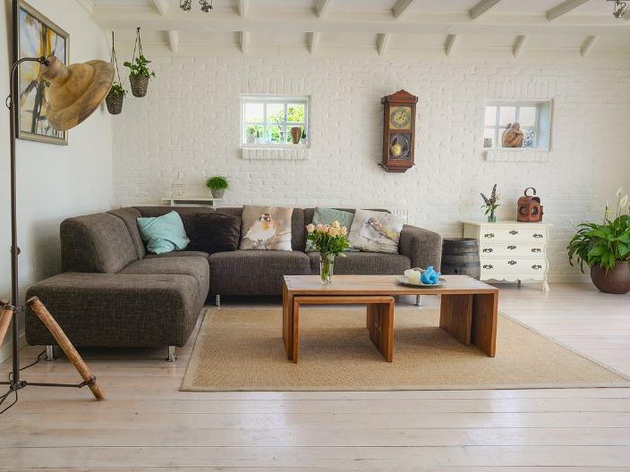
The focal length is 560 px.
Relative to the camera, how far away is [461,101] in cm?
624

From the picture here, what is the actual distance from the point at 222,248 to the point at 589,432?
3.52m

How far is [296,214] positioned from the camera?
571 cm

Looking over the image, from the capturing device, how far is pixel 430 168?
248 inches

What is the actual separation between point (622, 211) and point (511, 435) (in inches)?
194

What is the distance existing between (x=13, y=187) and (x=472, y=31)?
4.47 meters

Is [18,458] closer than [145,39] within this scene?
Yes

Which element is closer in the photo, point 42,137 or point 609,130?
point 42,137

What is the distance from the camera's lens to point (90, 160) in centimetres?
520

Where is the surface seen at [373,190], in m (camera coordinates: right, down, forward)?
(0.65, -0.50, 6.25)

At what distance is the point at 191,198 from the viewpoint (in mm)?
6036

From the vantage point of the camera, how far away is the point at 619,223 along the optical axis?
585cm

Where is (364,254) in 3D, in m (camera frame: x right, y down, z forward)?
(0.46, 0.17, 5.19)

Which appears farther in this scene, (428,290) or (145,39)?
(145,39)

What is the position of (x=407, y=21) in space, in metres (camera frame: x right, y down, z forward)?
(0.87, -2.01, 5.24)

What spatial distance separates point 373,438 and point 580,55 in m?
5.47

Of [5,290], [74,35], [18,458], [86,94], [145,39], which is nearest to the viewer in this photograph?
[18,458]

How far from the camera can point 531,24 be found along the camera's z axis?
5256 millimetres

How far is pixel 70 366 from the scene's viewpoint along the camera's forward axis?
131 inches

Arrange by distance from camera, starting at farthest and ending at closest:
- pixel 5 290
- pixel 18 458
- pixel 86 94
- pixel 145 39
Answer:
pixel 145 39, pixel 5 290, pixel 86 94, pixel 18 458

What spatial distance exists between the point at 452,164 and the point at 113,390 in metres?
4.55

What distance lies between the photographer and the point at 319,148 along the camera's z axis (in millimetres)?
6168

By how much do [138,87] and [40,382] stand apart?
11.1 feet
